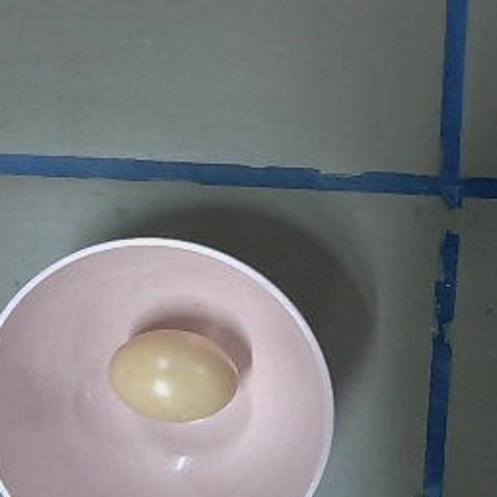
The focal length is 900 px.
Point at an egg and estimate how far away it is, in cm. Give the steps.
Location: (174, 377)
Edge pixels: (110, 376), (238, 376)
Size in the image = 238 − 110 = 128 px
Real size ≈ 5.8 cm
Depth = focal length × real size ÷ size in the image = 900 × 5.8 ÷ 128 = 40.8 cm
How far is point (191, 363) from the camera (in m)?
0.407
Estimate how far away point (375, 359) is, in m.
0.448
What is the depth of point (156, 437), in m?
0.442
